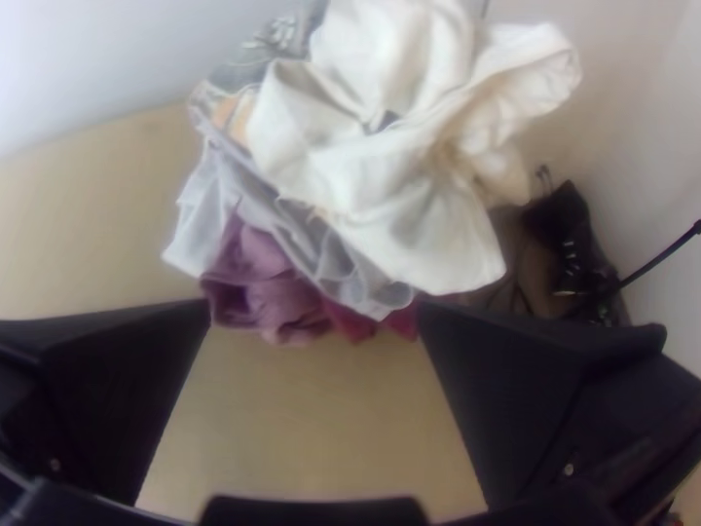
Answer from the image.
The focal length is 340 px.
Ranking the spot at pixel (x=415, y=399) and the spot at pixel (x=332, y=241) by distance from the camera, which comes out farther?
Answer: The spot at pixel (x=415, y=399).
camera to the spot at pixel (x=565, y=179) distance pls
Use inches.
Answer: Approximately 54.0 inches.
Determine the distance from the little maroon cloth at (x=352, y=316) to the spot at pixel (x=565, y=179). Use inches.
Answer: Approximately 63.8 inches.
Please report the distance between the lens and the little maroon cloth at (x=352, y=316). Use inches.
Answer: Approximately 8.9 inches.
